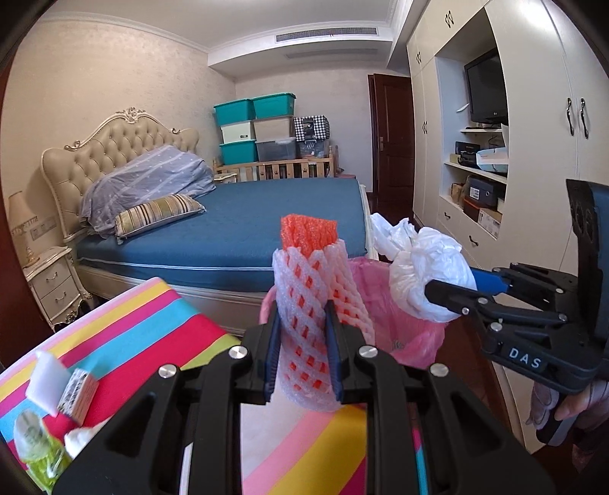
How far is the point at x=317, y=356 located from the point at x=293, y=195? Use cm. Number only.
146
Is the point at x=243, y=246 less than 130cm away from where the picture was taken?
yes
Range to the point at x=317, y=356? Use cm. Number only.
11
